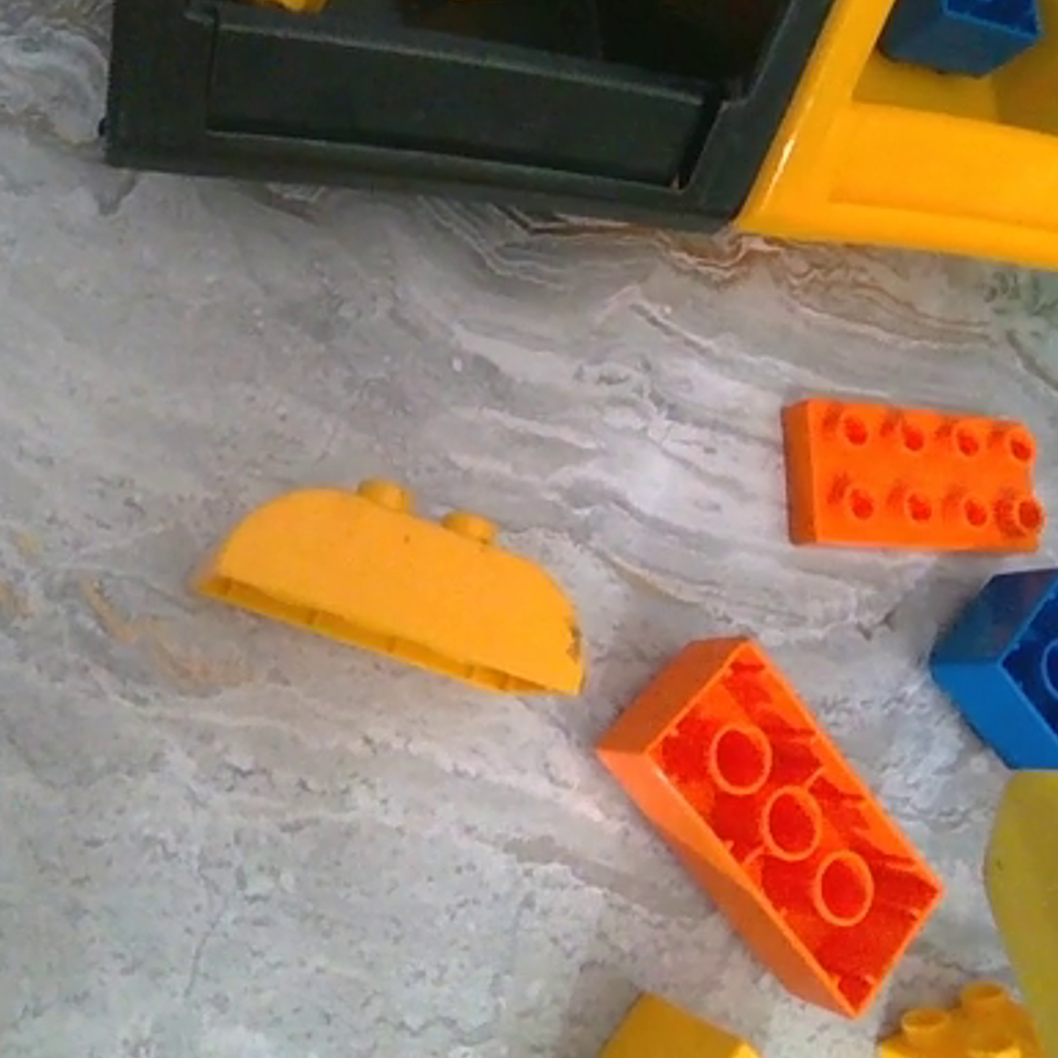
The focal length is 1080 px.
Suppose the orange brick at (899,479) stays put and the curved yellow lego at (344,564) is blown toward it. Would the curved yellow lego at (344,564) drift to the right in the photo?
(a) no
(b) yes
b
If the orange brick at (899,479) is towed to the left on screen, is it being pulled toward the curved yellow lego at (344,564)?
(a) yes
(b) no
a
